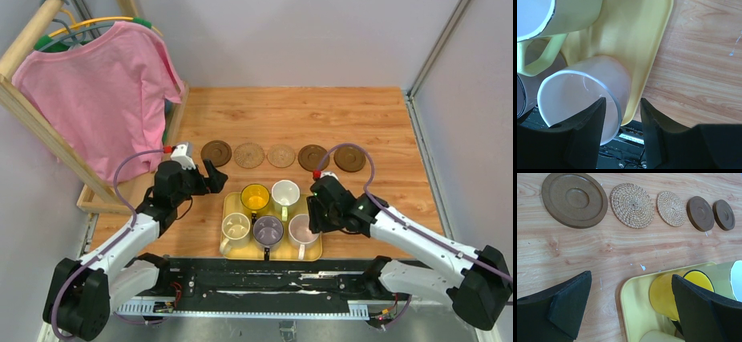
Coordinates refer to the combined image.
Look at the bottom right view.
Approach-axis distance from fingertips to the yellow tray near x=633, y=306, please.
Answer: 1.4 cm
